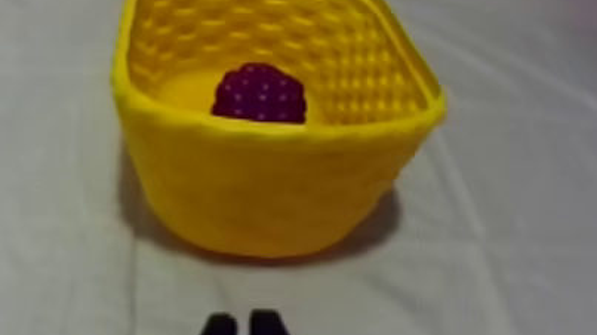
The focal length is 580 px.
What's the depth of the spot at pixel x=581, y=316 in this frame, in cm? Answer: Estimated at 34.9 centimetres.
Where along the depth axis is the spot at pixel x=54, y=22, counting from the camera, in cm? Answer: About 49.9 centimetres.
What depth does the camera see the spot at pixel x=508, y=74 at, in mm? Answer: 573 millimetres or so.
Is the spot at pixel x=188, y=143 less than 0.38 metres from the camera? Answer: yes
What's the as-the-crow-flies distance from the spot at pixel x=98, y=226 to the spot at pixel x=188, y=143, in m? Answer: Looks like 0.111 metres.
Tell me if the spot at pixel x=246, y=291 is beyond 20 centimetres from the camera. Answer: yes
